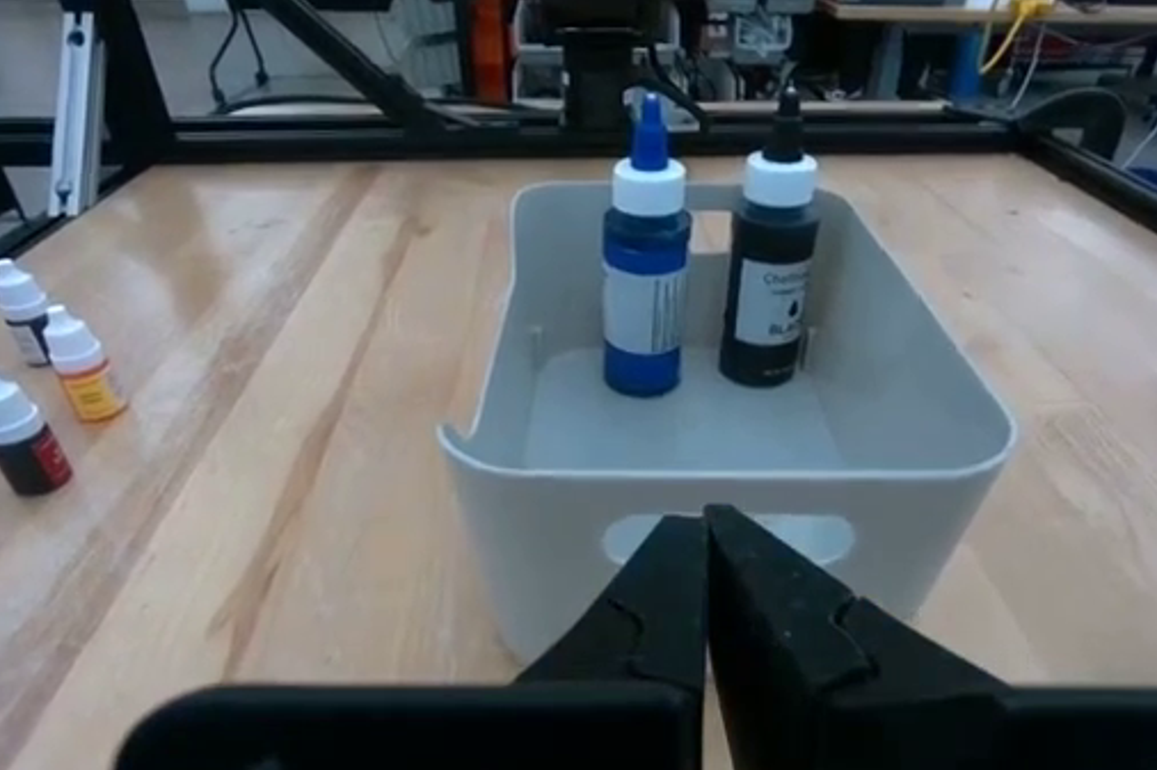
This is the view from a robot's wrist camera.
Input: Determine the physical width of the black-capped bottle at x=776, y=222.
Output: About 0.03 metres across.
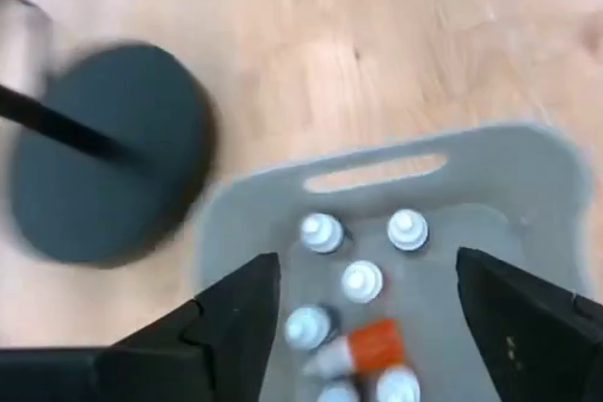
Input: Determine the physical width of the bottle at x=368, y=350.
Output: About 0.02 metres across.
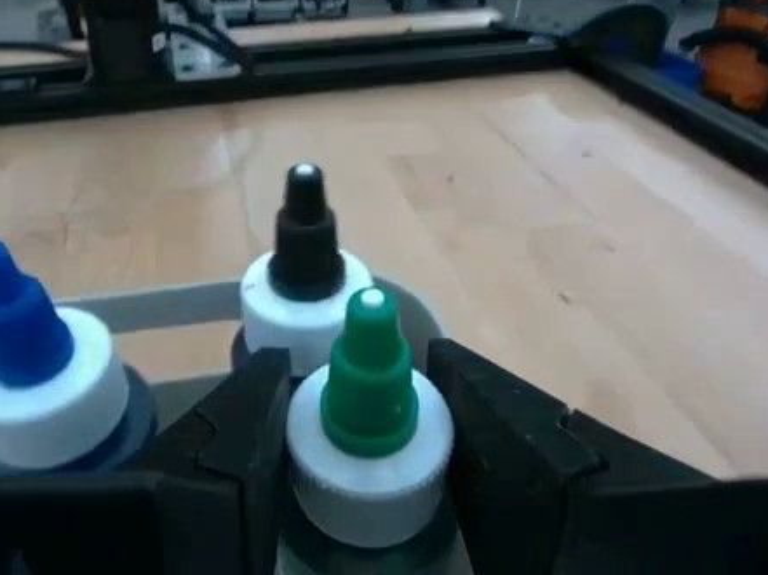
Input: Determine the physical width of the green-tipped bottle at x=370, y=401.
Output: About 0.01 metres across.
